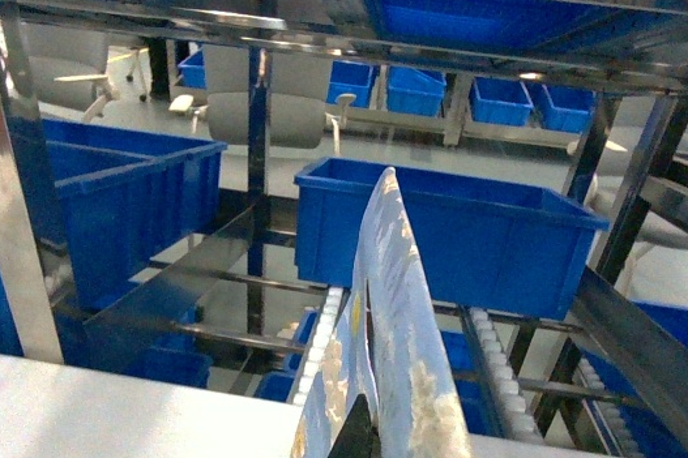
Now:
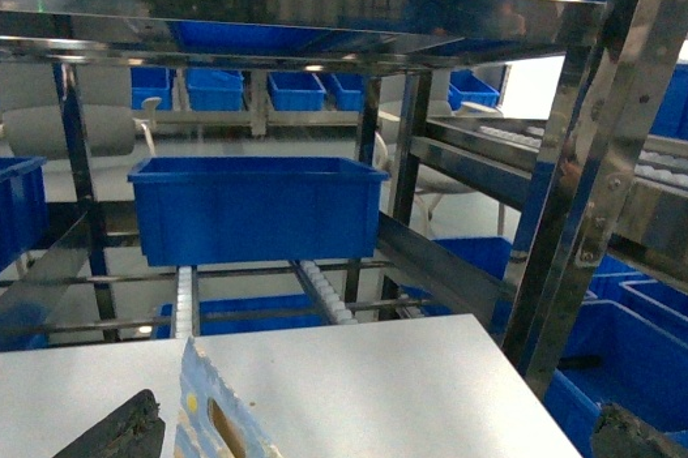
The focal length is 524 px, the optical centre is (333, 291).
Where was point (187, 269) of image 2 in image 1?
[338, 291]
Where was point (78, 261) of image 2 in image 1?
[235, 254]
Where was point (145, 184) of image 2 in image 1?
[312, 189]
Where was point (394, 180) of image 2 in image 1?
[610, 227]
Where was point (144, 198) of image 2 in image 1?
[307, 204]
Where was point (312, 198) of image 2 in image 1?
[503, 237]
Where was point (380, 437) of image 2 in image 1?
out of view
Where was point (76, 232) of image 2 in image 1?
[238, 224]
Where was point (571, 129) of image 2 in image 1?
out of view
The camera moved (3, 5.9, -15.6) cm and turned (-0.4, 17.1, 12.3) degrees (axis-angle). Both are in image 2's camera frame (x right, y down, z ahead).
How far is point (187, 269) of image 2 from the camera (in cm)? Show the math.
Same point in image 1: (338, 291)
Lens distortion: small
Without the rotation = (338, 291) rotated by (0.4, -17.1, -12.3) degrees = (178, 303)
Shift in y = 303 - 269 = 34 px
Pixels from centre = 303 - 291 = 12 px
Depth = (focal length · move down - pixels from centre · move ahead) / shift = (524 · 5.9 - 12 · (-15.6)) / 34 = (3091.6 - (-187.2)) / 34 = 3278.8 / 34 = 96.4 cm
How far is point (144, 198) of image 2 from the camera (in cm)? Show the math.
Same point in image 1: (307, 204)
Lens distortion: small
Without the rotation = (307, 204) rotated by (0.4, -17.1, -12.3) degrees = (124, 220)
Shift in y = 220 - 198 = 22 px
Pixels from centre = 220 - 291 = -71 px
Depth = (focal length · move down - pixels from centre · move ahead) / shift = (524 · 5.9 - (-71) · (-15.6)) / 22 = (3091.6 - 1107.6) / 22 = 1984 / 22 = 90.2 cm
